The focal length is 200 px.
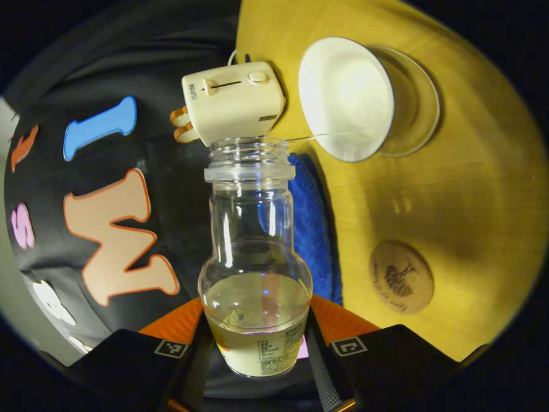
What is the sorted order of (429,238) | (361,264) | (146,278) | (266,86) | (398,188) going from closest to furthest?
(429,238), (398,188), (361,264), (266,86), (146,278)

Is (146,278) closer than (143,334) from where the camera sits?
No

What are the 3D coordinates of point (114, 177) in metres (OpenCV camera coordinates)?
(-0.435, -0.091, 0.409)

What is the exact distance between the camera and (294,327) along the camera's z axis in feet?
0.284

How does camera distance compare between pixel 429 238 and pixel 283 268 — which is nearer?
pixel 283 268

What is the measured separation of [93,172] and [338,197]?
62.8cm

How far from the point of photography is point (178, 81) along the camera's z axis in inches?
17.96

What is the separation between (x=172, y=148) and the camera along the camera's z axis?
1.544ft

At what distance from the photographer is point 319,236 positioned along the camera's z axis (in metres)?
0.298

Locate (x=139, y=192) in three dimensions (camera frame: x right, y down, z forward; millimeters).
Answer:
(-350, -42, 432)

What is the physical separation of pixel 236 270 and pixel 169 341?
0.053 meters

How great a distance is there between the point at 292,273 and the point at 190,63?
750mm

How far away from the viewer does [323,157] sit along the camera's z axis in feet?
0.892

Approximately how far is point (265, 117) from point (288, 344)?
0.395m

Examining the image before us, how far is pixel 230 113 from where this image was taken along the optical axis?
30.9cm

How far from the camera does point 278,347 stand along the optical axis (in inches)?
3.32

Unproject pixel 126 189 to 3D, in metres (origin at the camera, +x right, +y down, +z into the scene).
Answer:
(-0.391, -0.052, 0.418)

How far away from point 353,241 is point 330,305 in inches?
6.77

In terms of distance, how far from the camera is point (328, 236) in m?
0.300

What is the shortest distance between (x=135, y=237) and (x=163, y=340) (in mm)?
469

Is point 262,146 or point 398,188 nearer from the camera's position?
point 262,146

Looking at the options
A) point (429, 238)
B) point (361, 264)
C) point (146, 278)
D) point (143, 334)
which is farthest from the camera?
point (146, 278)

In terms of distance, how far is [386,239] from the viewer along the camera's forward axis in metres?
0.189
